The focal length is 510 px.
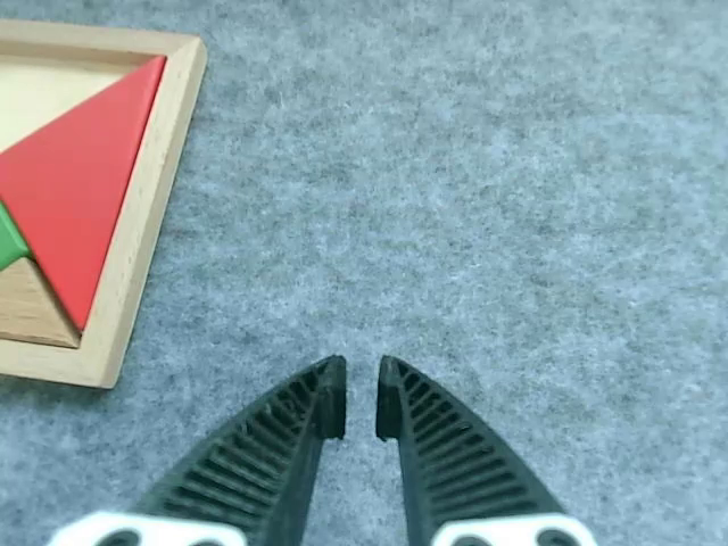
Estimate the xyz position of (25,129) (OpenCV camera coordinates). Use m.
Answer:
(-0.122, -0.050, 0.178)

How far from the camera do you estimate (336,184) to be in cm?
17.0

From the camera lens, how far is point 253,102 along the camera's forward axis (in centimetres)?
18.1

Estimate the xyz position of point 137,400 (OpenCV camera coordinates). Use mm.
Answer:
(-71, 38, 152)

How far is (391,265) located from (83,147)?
107 mm

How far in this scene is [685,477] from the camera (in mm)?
141

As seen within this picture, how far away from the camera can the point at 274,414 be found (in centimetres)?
10.4

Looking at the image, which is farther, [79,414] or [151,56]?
[151,56]

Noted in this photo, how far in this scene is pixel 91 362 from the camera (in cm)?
14.7

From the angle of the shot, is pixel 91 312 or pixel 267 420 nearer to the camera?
pixel 267 420

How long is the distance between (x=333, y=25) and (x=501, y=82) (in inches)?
2.55

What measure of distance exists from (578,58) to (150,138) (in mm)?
149

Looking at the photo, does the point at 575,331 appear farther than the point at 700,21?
No

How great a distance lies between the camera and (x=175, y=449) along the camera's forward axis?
148mm

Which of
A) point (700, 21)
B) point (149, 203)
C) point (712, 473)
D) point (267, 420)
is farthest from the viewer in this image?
point (700, 21)

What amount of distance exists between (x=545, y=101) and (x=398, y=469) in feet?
0.423

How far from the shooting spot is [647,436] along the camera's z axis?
0.473ft

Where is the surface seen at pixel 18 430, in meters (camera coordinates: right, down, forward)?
(-0.105, 0.046, 0.150)

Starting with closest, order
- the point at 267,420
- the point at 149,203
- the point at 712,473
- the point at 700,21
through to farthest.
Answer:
the point at 267,420, the point at 712,473, the point at 149,203, the point at 700,21

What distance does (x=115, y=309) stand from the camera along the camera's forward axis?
0.496 ft

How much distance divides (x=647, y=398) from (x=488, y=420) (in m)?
0.046

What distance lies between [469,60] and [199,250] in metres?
0.114

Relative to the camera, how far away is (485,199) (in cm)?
16.6
